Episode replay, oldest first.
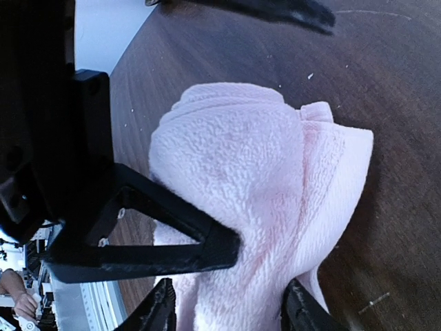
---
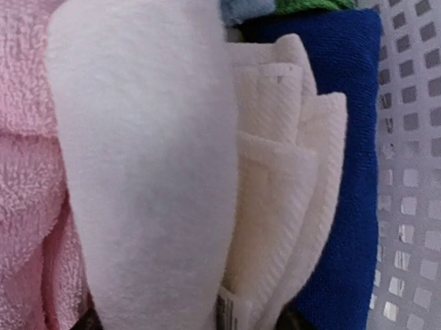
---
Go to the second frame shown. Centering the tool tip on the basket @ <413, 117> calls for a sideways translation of 8.0 cm right.
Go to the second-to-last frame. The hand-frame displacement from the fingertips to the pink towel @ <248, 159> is 0.8 cm right, 5.2 cm up and 2.1 cm forward.
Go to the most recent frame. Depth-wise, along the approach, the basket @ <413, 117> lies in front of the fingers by 2.5 cm.
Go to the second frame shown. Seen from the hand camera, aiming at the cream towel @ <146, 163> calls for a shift up.
